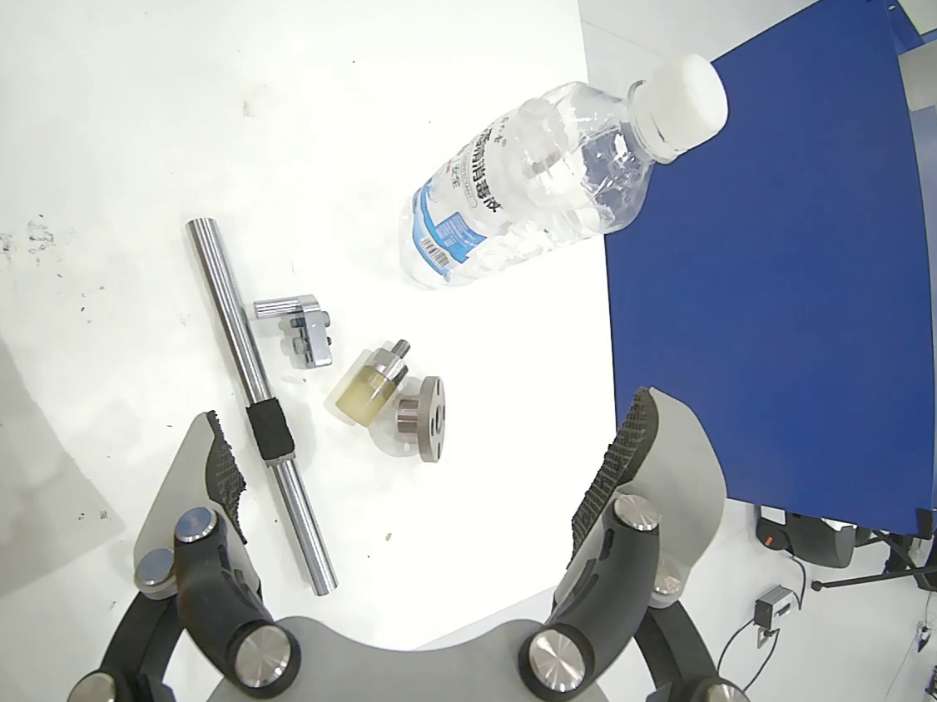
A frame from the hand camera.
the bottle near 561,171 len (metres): 0.160
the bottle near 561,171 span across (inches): 2.4
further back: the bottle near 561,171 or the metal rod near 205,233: metal rod
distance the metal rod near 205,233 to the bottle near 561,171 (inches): 7.2
